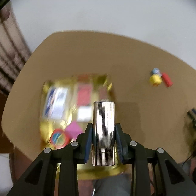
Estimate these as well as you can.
How far off is the cube at (x=155, y=79) from the ribbed silver metal case at (x=104, y=120), in cm? A rough figure will do. About 25 cm.
Which is farther out, the ribbed silver metal case at (x=104, y=120) or the cube at (x=155, y=79)? The cube.
Next, the distance between the gold-lined tin box at (x=44, y=129) and the block at (x=167, y=79). In cm, please. A rough figure will do. About 43 cm.
What's the depth of the block at (x=167, y=79) in this frame, in cm? A rough figure will do. About 28 cm.
How far does pixel (x=154, y=91) sit from pixel (x=73, y=45), in cm? A rough figure will do. About 36 cm.
Which is the far one, pixel (x=84, y=27) or the gold-lined tin box at (x=44, y=129)? Pixel (x=84, y=27).
How far are pixel (x=74, y=120) and pixel (x=84, y=27) from each other, in cm? A rough figure will do. About 49 cm.
Estimate the real-world distance between pixel (x=58, y=53) and pixel (x=96, y=150). In cm, please. A rough figure will do. About 37 cm.
